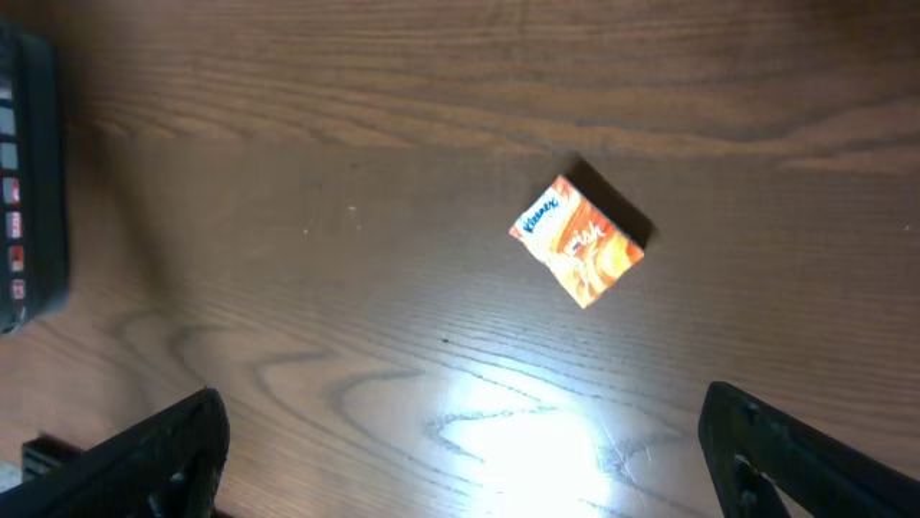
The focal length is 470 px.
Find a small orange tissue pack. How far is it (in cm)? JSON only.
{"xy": [567, 232], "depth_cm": 29.5}
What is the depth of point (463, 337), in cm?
36.3
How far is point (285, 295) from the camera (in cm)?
42.6
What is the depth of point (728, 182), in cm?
28.9
